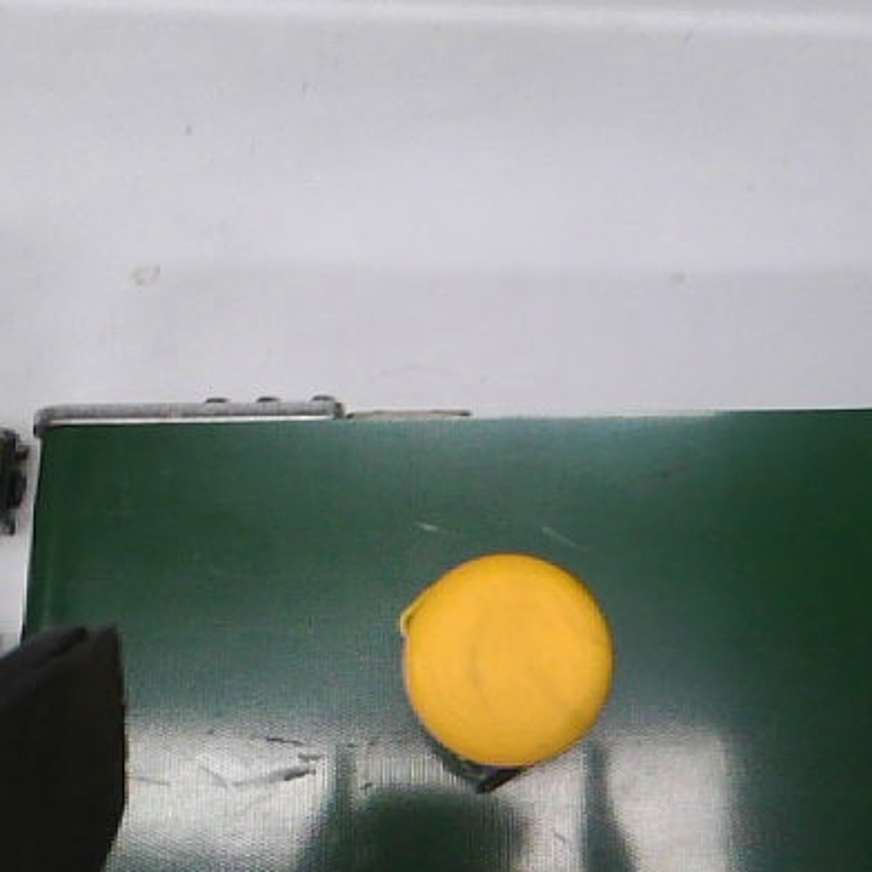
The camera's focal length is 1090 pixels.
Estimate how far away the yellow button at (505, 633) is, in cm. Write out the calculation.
Physical span: about 3.8 cm
Endpoints: (499, 554), (517, 765)
Apparent span = sqrt((517 - 499)^2 + (765 - 554)^2) = 212 px
Depth = focal length * physical span / apparent span = 1090 * 3.8 / 212 = 19.5 cm
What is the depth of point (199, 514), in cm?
27.2
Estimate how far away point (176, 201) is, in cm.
37.2
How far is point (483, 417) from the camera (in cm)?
28.0
